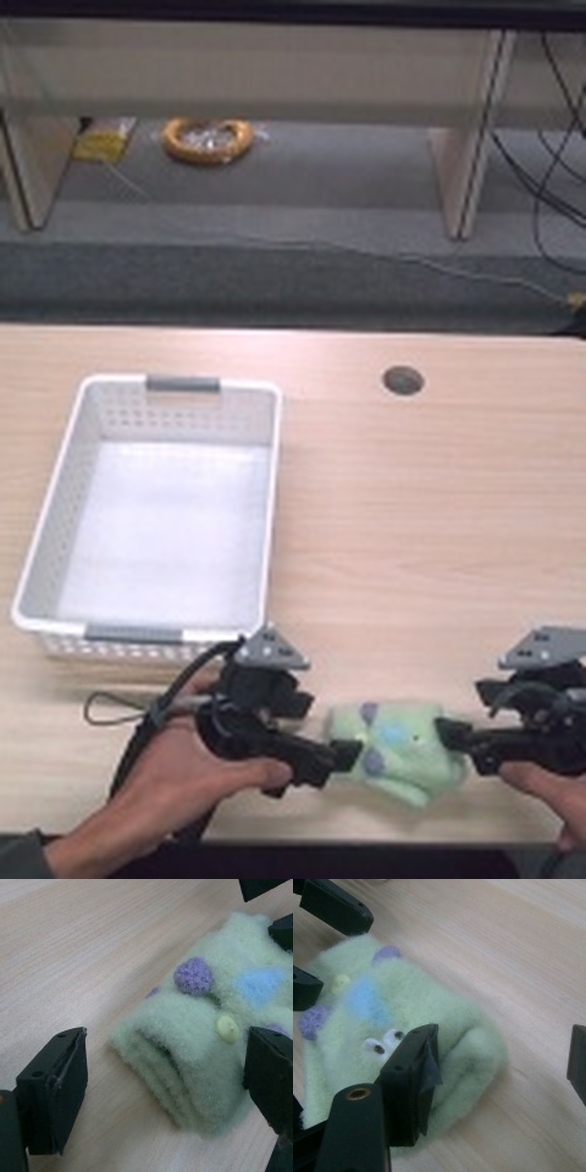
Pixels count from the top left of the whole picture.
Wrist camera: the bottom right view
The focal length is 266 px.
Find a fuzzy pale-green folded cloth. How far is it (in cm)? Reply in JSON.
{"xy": [404, 1019], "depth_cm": 10.1}
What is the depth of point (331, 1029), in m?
0.114
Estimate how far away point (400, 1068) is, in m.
0.068
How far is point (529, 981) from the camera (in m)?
0.157
